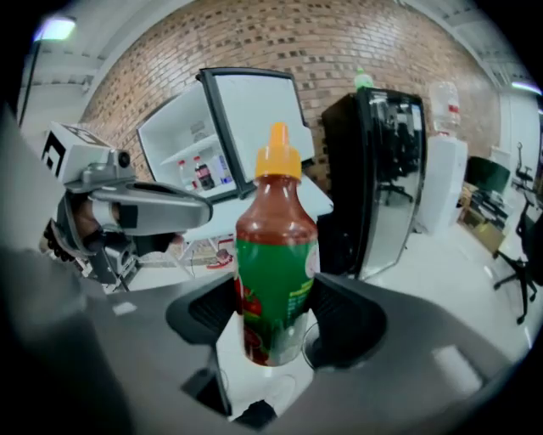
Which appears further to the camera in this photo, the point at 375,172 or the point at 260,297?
the point at 375,172

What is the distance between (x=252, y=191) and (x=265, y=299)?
477 millimetres

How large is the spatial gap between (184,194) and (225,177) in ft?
1.527

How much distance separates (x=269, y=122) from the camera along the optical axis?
16.92 inches

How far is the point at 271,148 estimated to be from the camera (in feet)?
0.245

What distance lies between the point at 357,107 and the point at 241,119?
0.408m

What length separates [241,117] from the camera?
36.2 cm

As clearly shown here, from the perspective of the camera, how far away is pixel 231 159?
1.254ft

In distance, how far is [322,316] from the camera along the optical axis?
6.7cm

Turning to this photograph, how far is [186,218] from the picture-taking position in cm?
9.6

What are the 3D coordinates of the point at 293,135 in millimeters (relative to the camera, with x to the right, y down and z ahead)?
(85, -334, 498)

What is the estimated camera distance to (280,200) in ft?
0.233

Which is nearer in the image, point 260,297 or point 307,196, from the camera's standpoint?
point 260,297

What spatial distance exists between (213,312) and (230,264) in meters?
0.612

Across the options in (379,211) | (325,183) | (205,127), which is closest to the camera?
(379,211)

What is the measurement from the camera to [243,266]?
2.64 inches

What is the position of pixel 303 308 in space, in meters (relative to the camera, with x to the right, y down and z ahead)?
(0.019, 0.062, 0.071)

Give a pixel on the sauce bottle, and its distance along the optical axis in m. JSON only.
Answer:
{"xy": [273, 256], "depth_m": 0.061}
